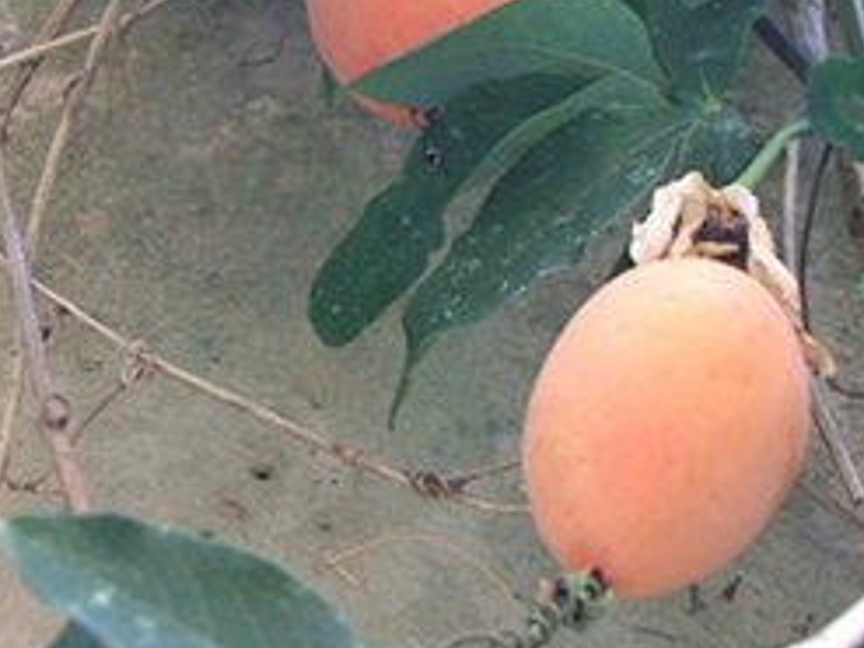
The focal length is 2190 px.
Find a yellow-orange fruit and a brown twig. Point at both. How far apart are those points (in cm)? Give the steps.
Yellow-orange fruit: at (666, 425), depth ≈ 38.6 cm
Brown twig: at (33, 331), depth ≈ 45.0 cm
Offset in the image plane ≈ 12.6 cm
Depth offset = 45.0 − 38.6 = 6.4 cm
Straight-line distance = √(offset in the image plane² + depth offset²) = √(12.6² + 6.4²) = 14.1 cm
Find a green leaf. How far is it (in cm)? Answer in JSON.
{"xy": [239, 642], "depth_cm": 33.0}
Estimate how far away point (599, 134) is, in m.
0.48
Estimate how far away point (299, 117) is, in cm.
55.4
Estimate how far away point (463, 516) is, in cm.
47.5
